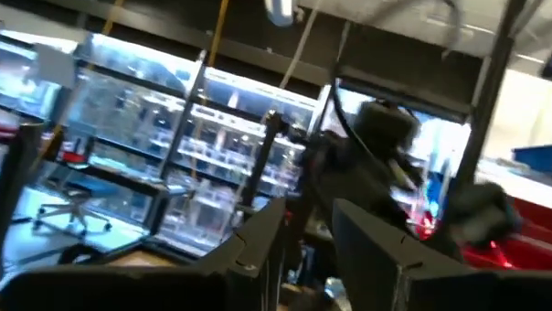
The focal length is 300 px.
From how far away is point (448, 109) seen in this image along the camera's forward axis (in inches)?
119.72

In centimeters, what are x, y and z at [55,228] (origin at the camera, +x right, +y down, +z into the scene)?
(-197.6, 65.1, 260.6)

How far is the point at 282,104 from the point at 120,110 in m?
1.856

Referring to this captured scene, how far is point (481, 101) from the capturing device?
72.6 cm

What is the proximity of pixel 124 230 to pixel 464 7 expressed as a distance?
3.914 meters

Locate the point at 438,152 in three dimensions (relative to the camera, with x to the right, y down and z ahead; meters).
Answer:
(1.668, -0.032, 3.028)

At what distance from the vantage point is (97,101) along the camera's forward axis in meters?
3.369

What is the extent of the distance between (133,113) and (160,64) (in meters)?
0.638

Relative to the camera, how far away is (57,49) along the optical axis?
3.091 m

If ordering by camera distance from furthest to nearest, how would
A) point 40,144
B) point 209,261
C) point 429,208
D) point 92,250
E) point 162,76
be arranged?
1. point 162,76
2. point 429,208
3. point 40,144
4. point 92,250
5. point 209,261

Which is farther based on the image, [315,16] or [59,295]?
[315,16]

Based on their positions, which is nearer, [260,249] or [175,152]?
[260,249]

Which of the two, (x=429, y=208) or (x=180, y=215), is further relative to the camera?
(x=180, y=215)

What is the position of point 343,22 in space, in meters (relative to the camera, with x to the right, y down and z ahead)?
(0.735, -1.456, 3.246)

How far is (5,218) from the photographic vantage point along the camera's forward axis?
1.719 m

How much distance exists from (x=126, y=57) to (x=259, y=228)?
390.0 cm

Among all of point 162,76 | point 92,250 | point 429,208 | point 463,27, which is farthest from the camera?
point 162,76

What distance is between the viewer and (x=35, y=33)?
3349 mm

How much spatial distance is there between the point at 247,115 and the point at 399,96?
164.8cm

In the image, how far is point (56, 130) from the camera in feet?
6.726

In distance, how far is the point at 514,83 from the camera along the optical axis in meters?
2.830

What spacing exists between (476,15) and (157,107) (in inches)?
132.26

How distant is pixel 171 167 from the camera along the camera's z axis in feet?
10.943
